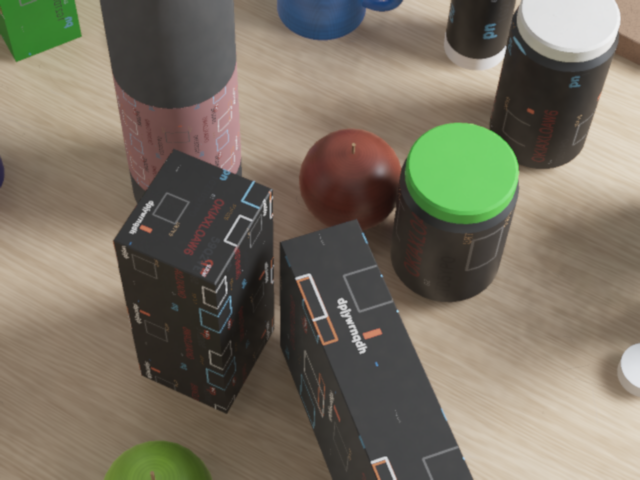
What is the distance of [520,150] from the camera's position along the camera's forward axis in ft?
3.45

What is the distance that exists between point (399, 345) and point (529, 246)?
0.825ft

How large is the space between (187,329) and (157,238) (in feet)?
0.27

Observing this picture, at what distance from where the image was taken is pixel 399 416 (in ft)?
2.60

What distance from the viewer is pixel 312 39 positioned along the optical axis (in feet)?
3.73

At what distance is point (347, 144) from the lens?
989mm

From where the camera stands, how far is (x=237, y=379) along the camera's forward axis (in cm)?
93.9

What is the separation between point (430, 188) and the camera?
0.91m

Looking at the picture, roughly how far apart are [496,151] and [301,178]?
6.29 inches

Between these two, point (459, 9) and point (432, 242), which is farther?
point (459, 9)

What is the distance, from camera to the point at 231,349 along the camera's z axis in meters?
0.89

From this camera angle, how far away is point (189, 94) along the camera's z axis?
0.89m

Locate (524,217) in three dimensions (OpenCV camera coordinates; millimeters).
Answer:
(162, -18, 1046)

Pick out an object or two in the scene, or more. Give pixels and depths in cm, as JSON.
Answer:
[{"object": "box", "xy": [199, 278], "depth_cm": 79.3}]

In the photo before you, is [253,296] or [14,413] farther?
[14,413]

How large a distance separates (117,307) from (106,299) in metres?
0.01

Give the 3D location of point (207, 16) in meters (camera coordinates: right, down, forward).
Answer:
(-0.072, -0.142, 0.840)
